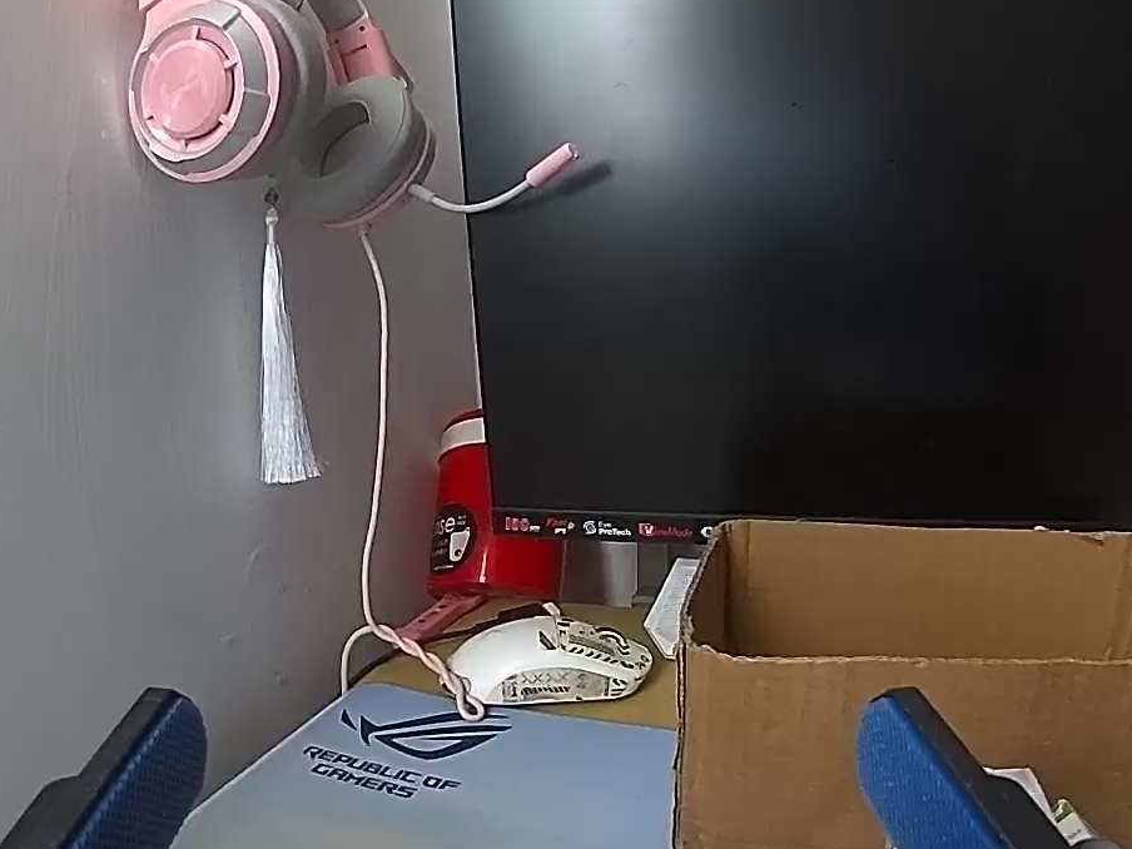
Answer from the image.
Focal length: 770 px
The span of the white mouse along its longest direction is 114 millimeters.
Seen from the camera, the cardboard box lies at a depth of 195 millimeters.
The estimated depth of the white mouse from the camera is 417 millimeters.
